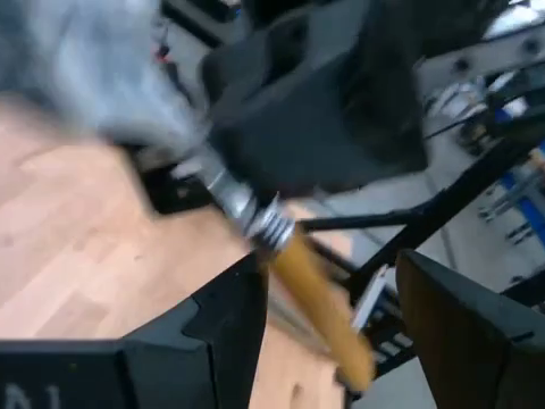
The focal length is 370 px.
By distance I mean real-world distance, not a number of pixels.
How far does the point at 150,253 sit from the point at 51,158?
21.6cm

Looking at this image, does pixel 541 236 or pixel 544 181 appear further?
pixel 544 181

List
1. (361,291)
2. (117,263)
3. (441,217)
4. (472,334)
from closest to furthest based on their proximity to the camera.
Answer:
(472,334)
(117,263)
(441,217)
(361,291)

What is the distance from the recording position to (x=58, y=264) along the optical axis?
0.484 metres

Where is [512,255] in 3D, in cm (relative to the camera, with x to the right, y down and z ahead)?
(301.6, 63.4, 438.0)

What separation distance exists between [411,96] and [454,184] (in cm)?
57.7

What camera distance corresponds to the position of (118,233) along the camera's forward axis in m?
0.564

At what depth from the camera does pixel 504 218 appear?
482.7cm

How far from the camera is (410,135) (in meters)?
0.112

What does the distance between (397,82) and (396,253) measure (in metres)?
0.639

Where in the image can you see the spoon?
[261,227]

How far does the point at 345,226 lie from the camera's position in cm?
69.8

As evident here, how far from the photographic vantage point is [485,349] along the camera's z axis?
0.061m

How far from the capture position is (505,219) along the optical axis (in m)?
4.808

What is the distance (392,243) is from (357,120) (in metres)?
0.631

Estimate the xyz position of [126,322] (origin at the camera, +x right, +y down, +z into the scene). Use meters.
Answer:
(-0.185, 0.150, 0.479)

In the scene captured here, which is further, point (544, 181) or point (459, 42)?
point (544, 181)

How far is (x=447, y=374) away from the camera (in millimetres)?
74
